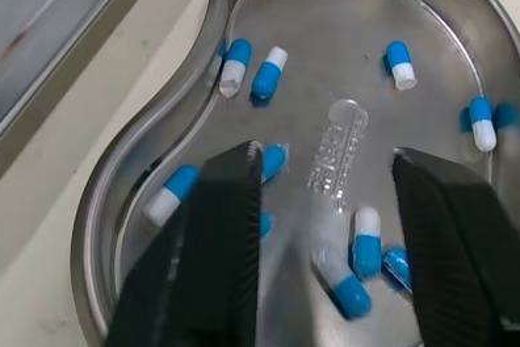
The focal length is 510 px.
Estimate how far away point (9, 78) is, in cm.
12.9
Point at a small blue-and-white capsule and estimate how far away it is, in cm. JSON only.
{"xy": [237, 62], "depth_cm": 16.5}
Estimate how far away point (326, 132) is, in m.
0.168
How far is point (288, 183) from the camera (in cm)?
15.6
